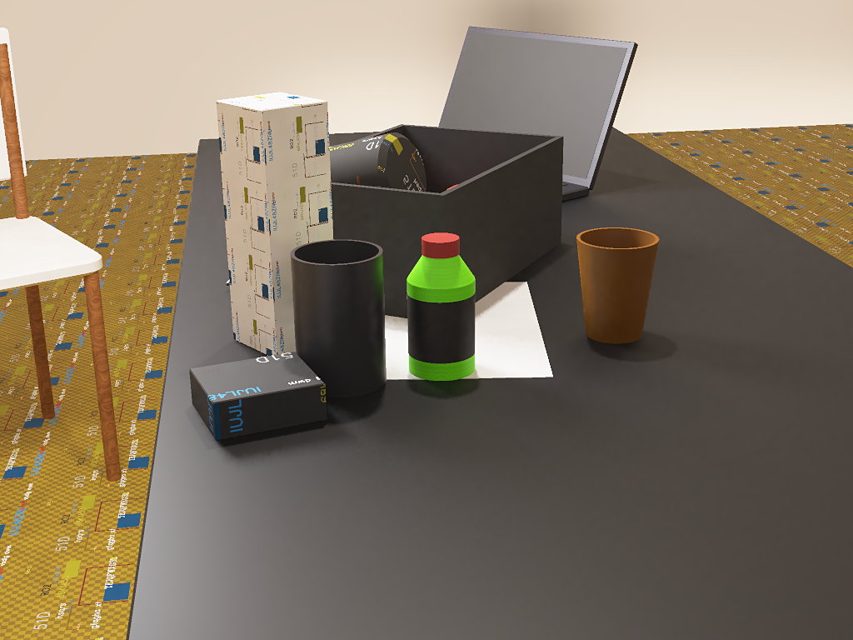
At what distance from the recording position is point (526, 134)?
1308 millimetres

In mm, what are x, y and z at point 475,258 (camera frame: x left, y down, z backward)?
(-46, -58, -1124)

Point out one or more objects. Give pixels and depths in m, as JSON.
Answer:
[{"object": "box", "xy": [271, 207], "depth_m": 0.962}, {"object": "bottle", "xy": [441, 312], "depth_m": 0.936}]

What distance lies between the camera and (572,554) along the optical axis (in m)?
0.701

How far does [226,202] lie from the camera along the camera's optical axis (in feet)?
3.310

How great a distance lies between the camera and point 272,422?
869 mm

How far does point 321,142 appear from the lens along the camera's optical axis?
0.979 meters

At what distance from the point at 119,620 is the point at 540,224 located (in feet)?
3.465

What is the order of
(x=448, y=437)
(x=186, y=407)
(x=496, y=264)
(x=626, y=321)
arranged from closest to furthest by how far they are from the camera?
(x=448, y=437) → (x=186, y=407) → (x=626, y=321) → (x=496, y=264)

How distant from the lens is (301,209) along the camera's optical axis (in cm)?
98.3

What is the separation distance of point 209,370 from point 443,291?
19.0 centimetres

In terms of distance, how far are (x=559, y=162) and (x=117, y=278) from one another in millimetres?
2592

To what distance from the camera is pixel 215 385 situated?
0.876m

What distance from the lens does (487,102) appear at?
169.9 cm

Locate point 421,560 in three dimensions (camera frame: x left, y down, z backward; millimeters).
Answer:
(3, 141, -697)

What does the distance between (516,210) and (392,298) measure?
18.2cm

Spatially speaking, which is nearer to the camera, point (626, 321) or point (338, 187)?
point (626, 321)

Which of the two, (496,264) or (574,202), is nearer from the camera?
(496,264)
